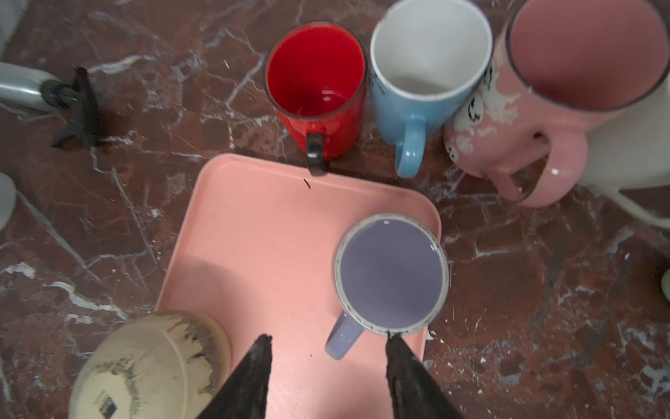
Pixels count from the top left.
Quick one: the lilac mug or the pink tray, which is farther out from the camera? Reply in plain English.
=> The pink tray is deeper.
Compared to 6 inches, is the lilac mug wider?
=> nope
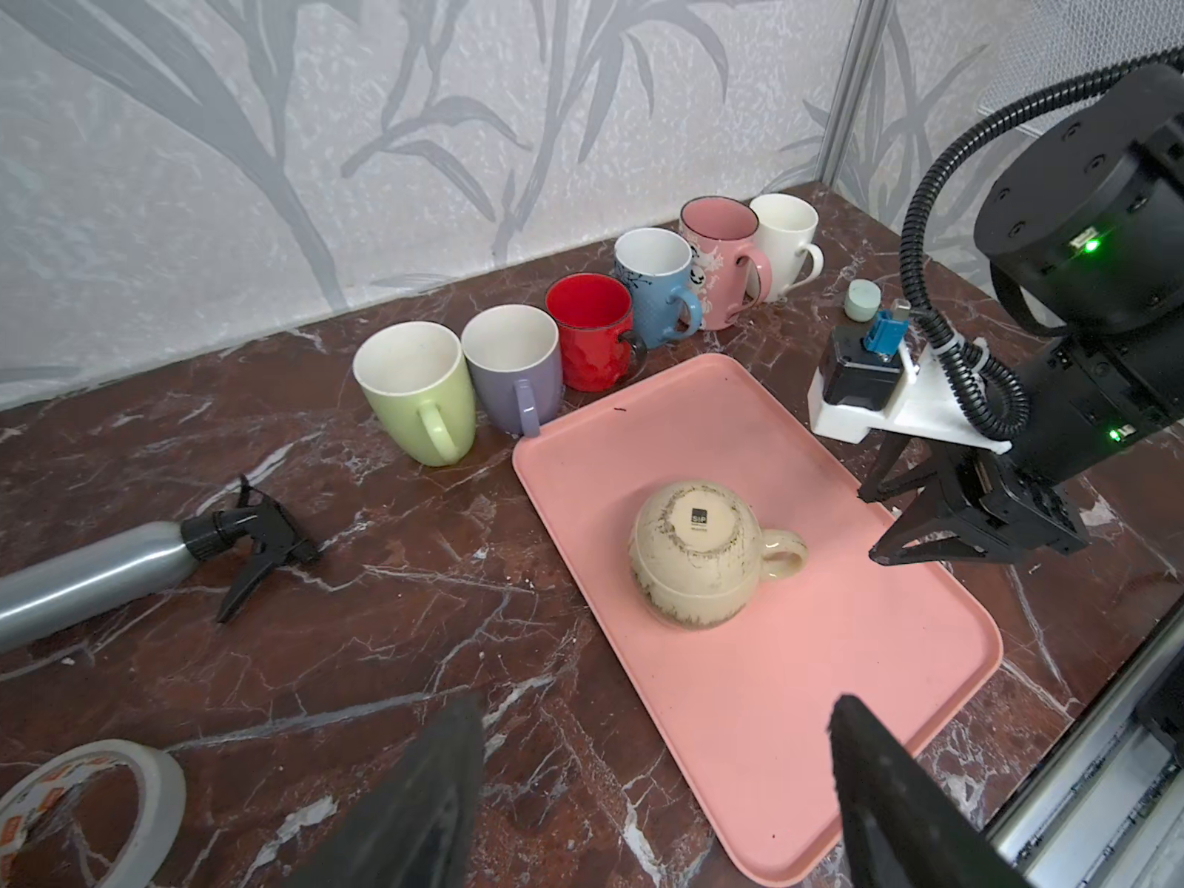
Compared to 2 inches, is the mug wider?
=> yep
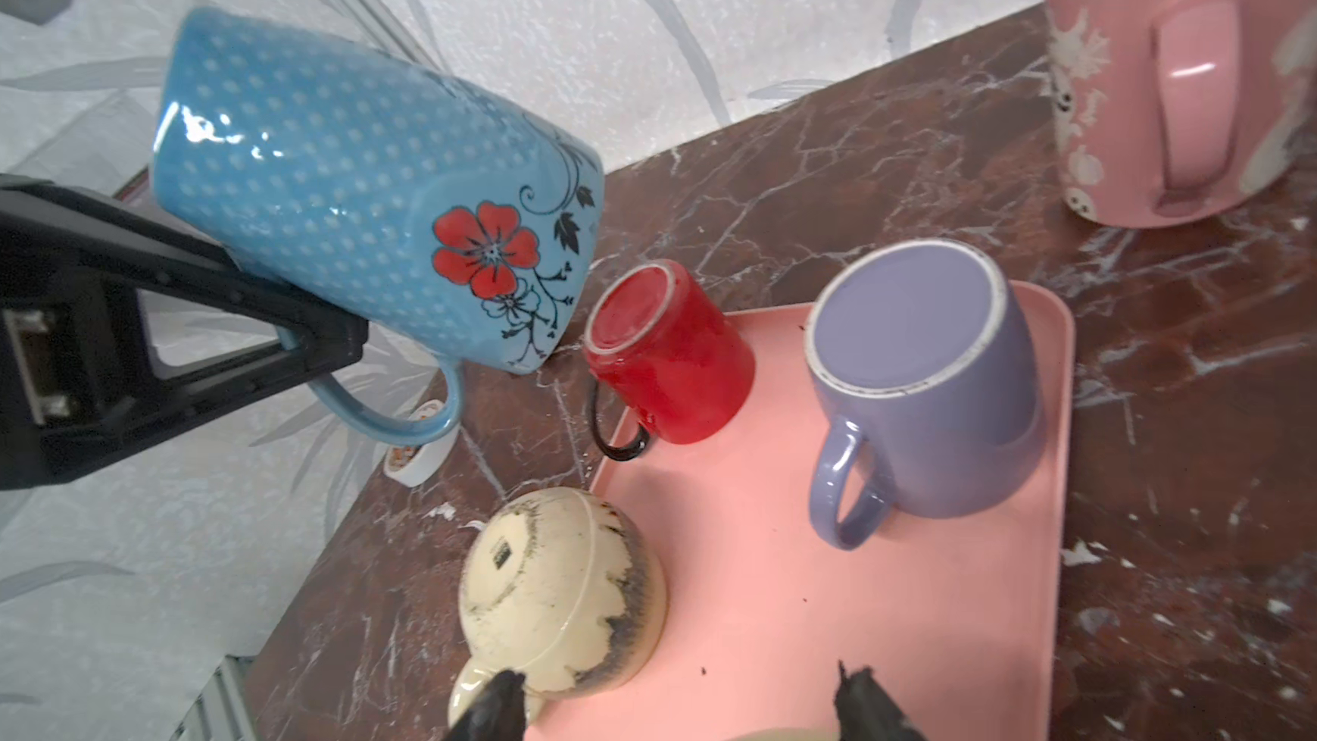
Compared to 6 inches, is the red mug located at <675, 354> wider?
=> nope
